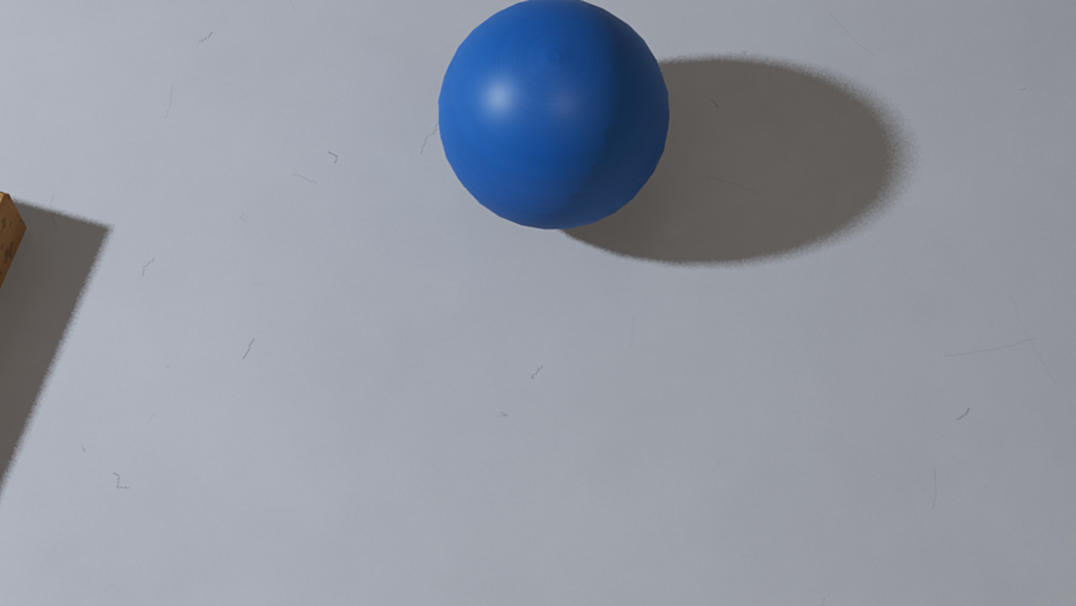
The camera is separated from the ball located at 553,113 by 20 in.
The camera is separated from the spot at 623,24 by 21 in.
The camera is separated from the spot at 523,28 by 21 in.
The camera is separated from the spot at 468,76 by 21 in.
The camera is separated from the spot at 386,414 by 21 in.
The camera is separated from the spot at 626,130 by 21 in.
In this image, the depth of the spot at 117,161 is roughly 23 in.
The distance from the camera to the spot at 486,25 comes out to 21 in.
